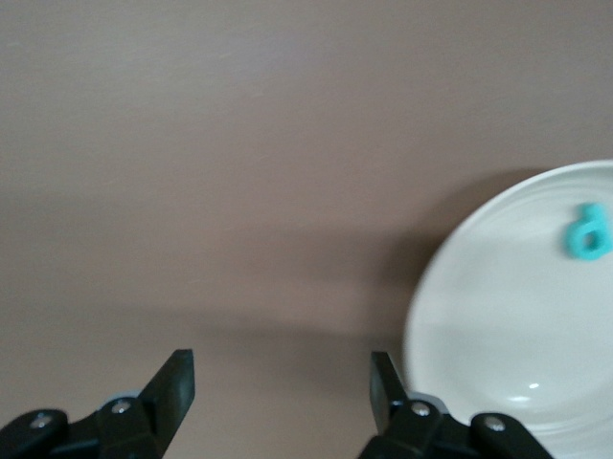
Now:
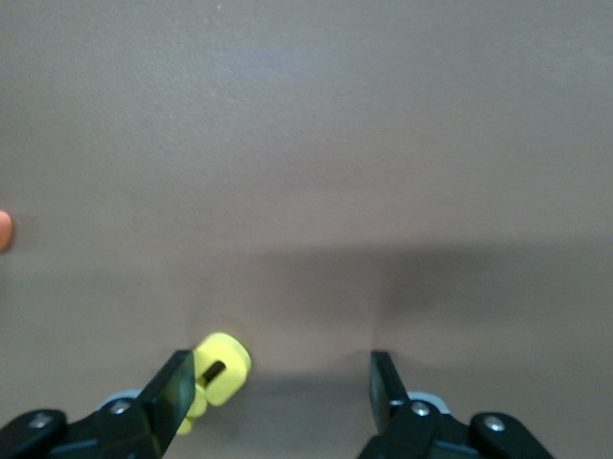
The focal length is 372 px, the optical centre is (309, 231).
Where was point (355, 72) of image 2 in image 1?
[30, 258]
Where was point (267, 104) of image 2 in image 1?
out of view
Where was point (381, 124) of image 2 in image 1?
[45, 289]
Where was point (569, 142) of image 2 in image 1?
[154, 318]
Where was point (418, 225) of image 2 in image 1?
[67, 347]
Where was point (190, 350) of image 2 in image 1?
on the gripper
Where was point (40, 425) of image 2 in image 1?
on the gripper
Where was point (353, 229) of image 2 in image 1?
[28, 344]
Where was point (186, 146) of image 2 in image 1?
out of view
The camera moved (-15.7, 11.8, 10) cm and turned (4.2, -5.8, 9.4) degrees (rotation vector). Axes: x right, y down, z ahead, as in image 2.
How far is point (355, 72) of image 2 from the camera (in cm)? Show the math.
Match in image 1: (30, 258)
Lens distortion: small
Corrected for the turn = (30, 258) rotated by (-4.2, 5.8, -9.4) degrees = (92, 323)
Parallax in x = 92 - 355 = -263 px
Pixels from centre = 92 - 309 = -217 px
Depth = (focal length * move right - pixels from centre * move ahead) / parallax = (372 * (-15.7) - (-217) * 10) / (-263) = (-5840.4 - (-2170)) / (-263) = -3670.4 / (-263) = 14.0 cm
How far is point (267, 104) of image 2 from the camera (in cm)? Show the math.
Match in image 1: out of view, so can't triangulate
Depth ~ 14.0 cm
